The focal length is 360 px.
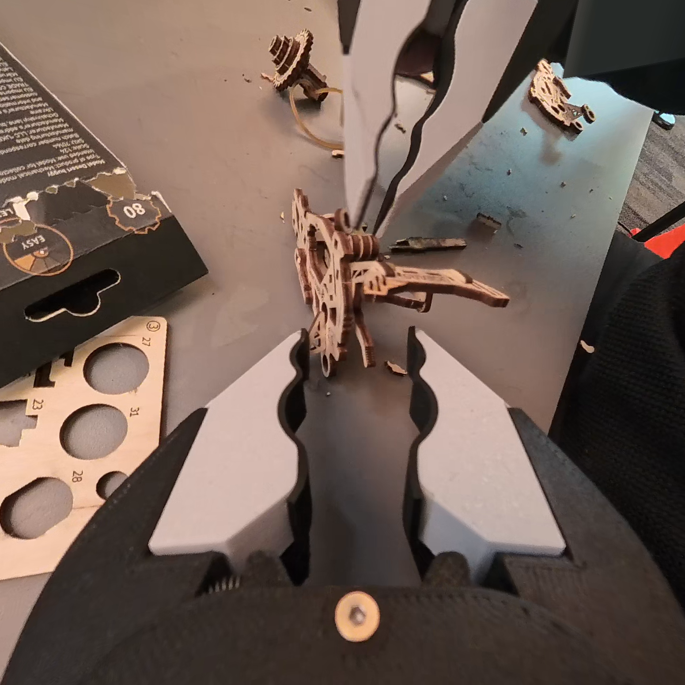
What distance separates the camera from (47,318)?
128mm

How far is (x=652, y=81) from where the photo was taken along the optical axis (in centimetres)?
22.5

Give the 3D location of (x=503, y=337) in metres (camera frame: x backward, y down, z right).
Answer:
(-0.209, -0.001, 0.097)

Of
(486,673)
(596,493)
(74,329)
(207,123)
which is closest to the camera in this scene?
(486,673)

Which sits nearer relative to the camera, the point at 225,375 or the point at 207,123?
the point at 225,375

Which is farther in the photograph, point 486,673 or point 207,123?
point 207,123

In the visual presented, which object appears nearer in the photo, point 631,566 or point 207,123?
point 631,566

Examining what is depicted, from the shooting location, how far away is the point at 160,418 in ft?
0.448

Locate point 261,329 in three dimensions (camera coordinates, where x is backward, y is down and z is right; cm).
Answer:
(-16.8, -0.5, -3.7)

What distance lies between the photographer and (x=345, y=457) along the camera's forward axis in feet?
0.500

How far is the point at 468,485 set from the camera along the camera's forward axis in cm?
6.9

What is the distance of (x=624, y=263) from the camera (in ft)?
0.951

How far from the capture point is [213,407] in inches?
3.68

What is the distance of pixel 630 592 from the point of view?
5.0cm

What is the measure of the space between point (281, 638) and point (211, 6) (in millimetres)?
341

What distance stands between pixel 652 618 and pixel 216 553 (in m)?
0.068

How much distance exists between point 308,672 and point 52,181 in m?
0.171

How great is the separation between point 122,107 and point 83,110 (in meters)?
0.018

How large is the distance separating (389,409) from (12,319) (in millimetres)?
143

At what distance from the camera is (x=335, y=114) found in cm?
25.0

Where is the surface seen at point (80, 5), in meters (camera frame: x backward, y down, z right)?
(-0.221, -0.184, -0.144)

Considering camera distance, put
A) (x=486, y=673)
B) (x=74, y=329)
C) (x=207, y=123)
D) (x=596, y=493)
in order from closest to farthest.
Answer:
1. (x=486, y=673)
2. (x=596, y=493)
3. (x=74, y=329)
4. (x=207, y=123)
